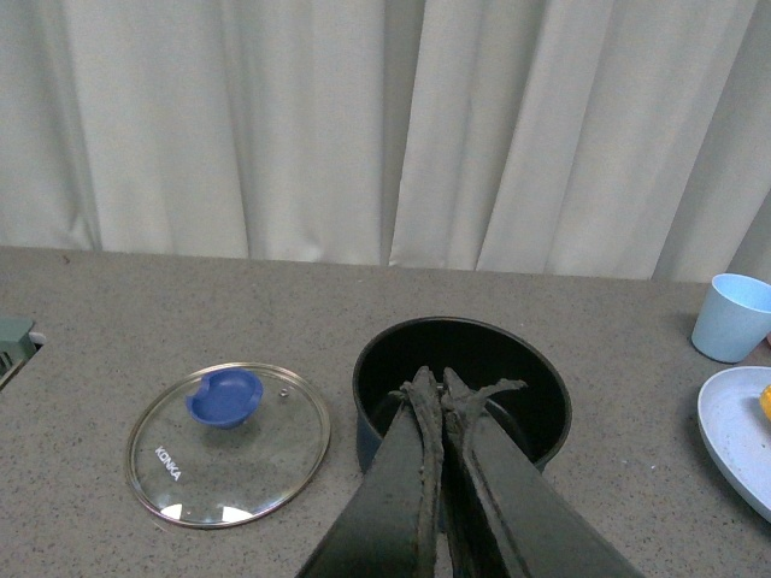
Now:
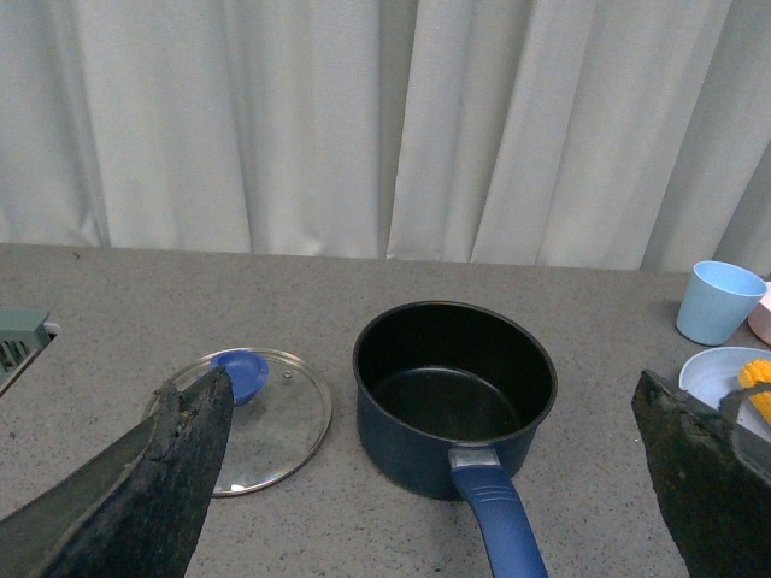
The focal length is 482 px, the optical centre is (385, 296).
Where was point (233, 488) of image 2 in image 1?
[223, 519]
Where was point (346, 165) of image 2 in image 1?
[348, 169]
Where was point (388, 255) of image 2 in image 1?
[391, 262]
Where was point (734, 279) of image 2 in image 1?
[754, 294]
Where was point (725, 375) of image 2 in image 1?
[745, 395]
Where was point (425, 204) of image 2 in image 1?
[430, 209]
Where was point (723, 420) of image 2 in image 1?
on the gripper
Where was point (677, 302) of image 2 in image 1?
[693, 316]
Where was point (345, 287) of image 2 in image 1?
[345, 296]
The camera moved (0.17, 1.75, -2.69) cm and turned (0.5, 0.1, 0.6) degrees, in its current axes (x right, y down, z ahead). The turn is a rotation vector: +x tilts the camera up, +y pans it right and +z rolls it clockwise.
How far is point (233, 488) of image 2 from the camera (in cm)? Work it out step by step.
Match in image 1: (223, 519)
Lens distortion: small
With the camera's turn undone = (223, 519) rotated by (-0.5, -0.1, -0.6) degrees = (224, 526)
Parallax in y = 526 - 488 = 38 px
Pixels from centre = 526 - 296 = 230 px
Depth = (focal length * move down - pixels from centre * move ahead) / parallax = (482 * 1.75 - 230 * (-2.69)) / 38 = (843.5 - (-618.7)) / 38 = 1462.2 / 38 = 38.5 cm
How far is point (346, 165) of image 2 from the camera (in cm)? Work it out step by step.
Match in image 1: (348, 169)
Lens distortion: small
With the camera's turn undone = (348, 169) rotated by (-0.5, -0.1, -0.6) degrees = (346, 174)
Parallax in y = 174 - 165 = 9 px, too small to triangulate
Estimated depth ≈ 61.8 cm
